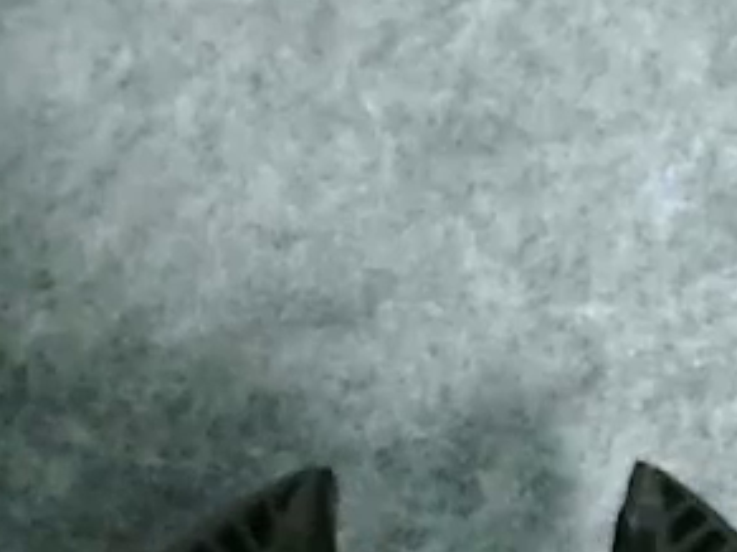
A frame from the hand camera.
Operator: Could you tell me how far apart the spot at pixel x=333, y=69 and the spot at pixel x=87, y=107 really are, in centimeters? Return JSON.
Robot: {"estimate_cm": 3.1}
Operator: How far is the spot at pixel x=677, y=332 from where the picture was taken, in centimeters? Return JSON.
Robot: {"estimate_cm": 13.6}
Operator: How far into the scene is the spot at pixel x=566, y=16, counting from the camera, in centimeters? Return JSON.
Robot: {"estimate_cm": 14.3}
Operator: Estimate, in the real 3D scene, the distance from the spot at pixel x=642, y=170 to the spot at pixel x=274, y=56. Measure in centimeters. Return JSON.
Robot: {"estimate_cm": 4.8}
